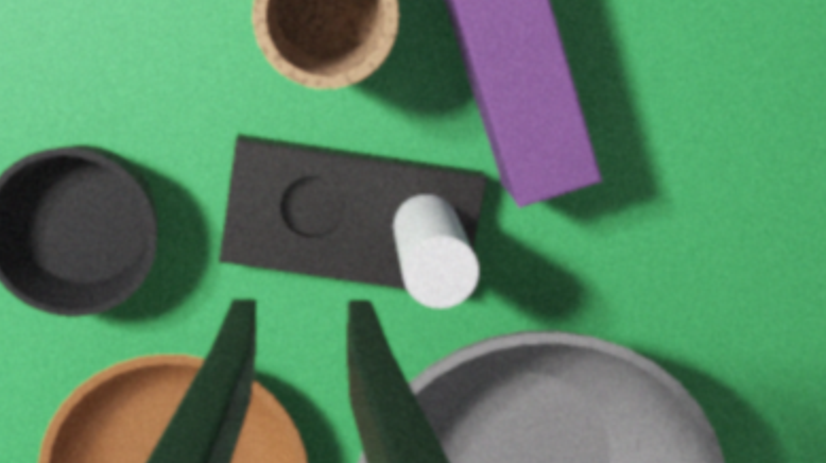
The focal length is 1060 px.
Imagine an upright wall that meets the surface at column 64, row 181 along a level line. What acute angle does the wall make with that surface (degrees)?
90 deg.
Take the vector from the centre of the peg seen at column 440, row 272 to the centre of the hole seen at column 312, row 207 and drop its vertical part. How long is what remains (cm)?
3 cm.
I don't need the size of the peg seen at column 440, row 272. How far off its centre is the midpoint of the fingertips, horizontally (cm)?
4 cm.
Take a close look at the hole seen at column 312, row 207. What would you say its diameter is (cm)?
2 cm.
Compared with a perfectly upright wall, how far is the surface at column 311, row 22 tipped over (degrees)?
90 deg.
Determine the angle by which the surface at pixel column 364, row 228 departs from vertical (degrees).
90 deg.
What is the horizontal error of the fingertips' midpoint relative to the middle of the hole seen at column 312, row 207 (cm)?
2 cm.
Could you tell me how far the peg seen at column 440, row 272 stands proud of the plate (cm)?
4 cm.
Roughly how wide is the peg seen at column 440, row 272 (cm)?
2 cm.
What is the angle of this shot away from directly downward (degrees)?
16 deg.
